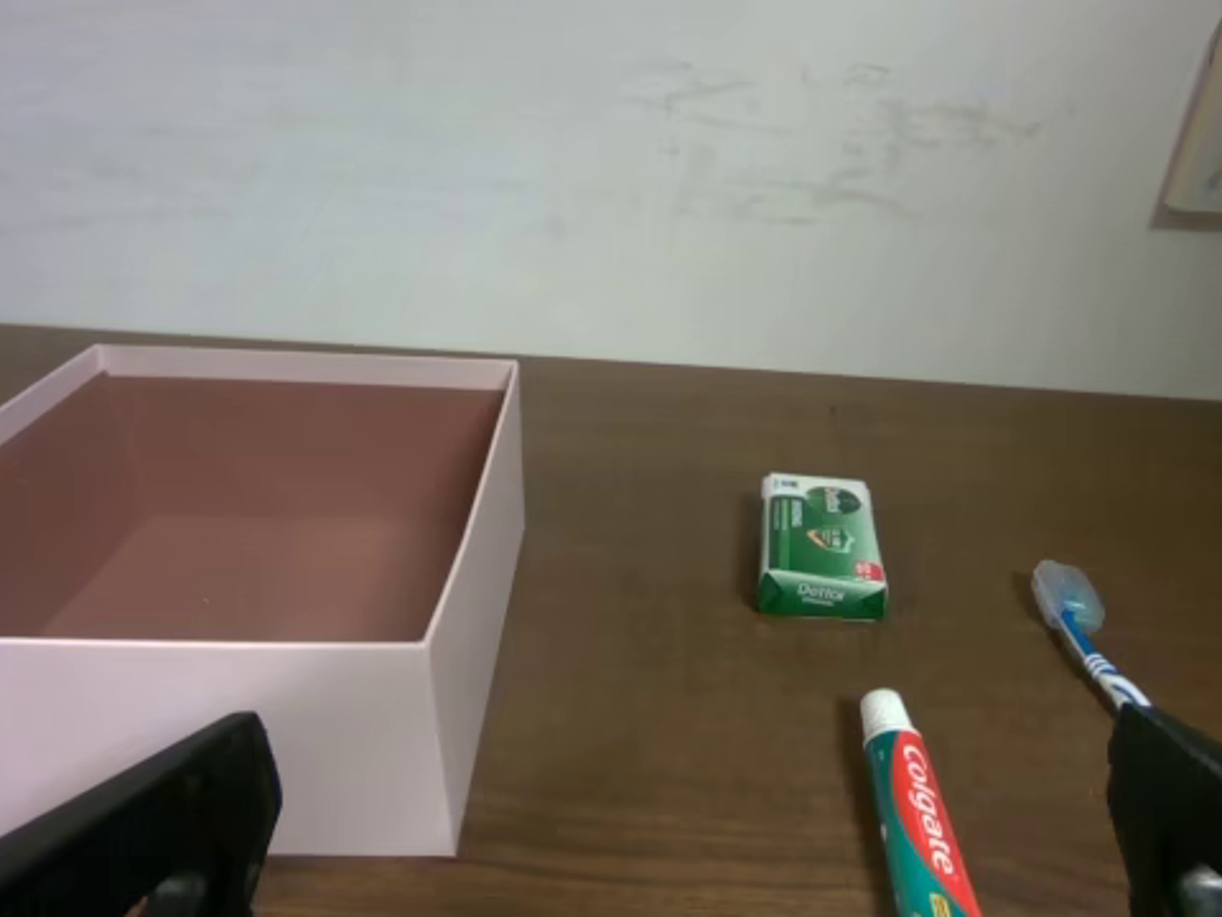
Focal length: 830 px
Width-wise, the green carton comes in at 2.1 inches.
The green carton has a depth from the camera of 14.4 inches.
As the crow flies, the green carton at (x=823, y=582) to the toothpaste tube at (x=920, y=841) is 5.0 inches.
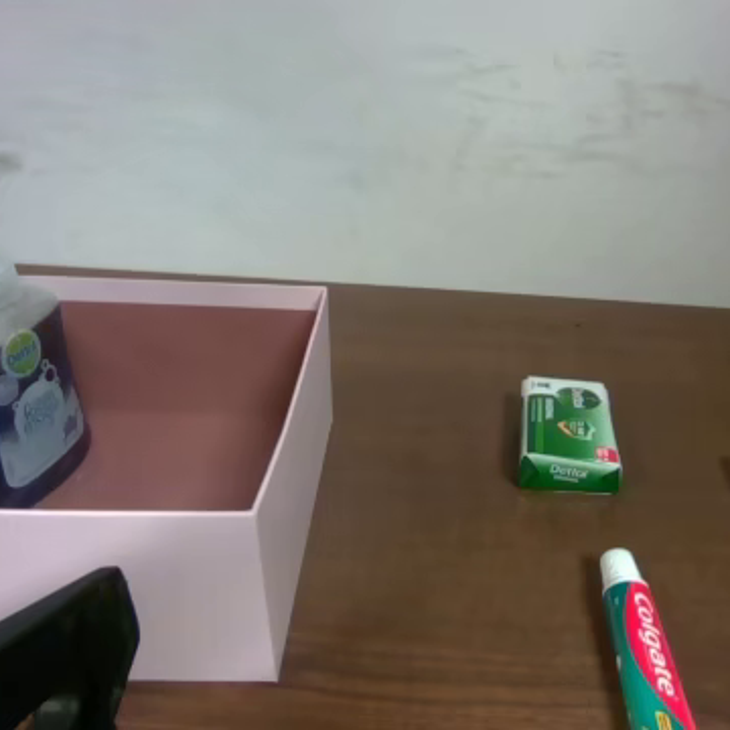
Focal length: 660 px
The green carton has a depth from the camera of 14.4 inches.
As the crow flies, the green carton at (x=570, y=463) to the toothpaste tube at (x=647, y=670) is 5.0 inches.
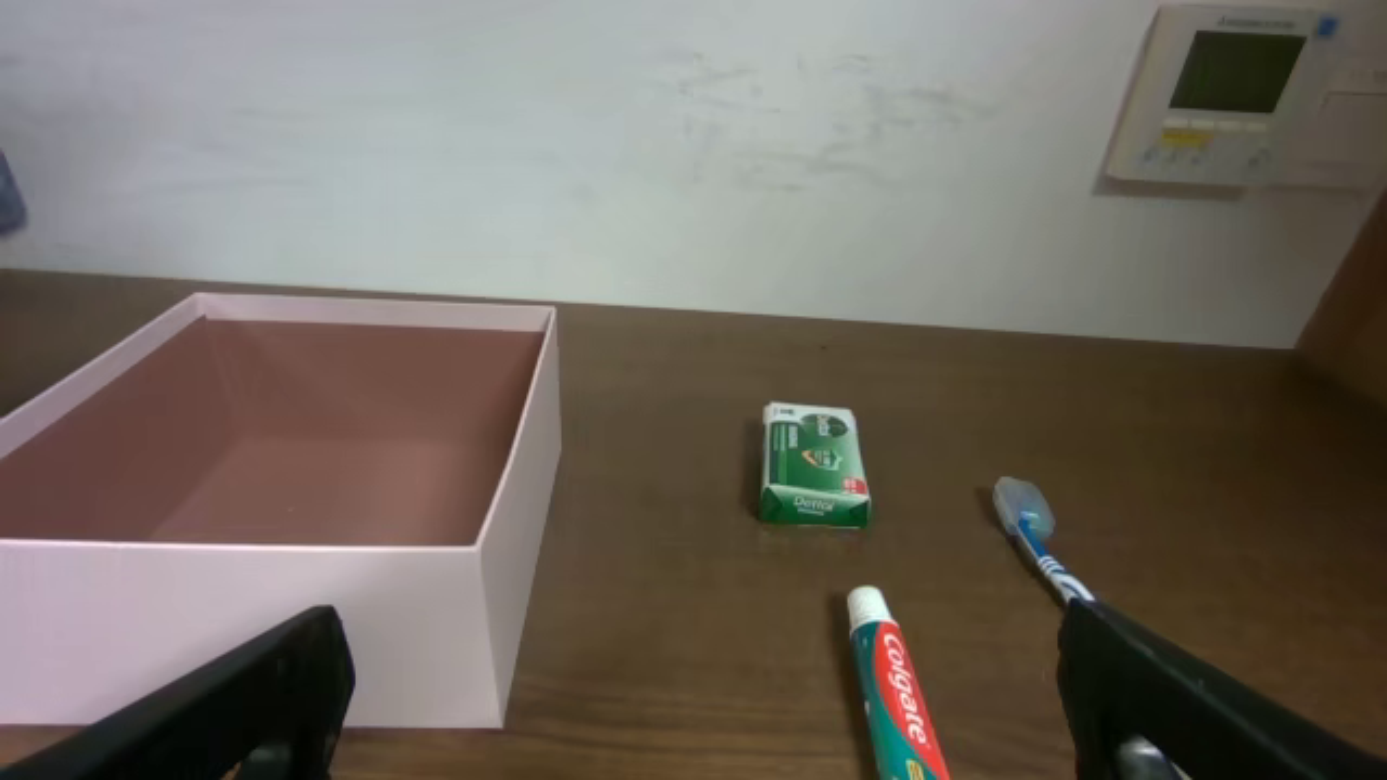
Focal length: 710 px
The green carton has a depth from the camera of 14.4 inches.
As the crow flies, the toothpaste tube at (x=878, y=635) to the green carton at (x=815, y=495) is 3.6 inches.
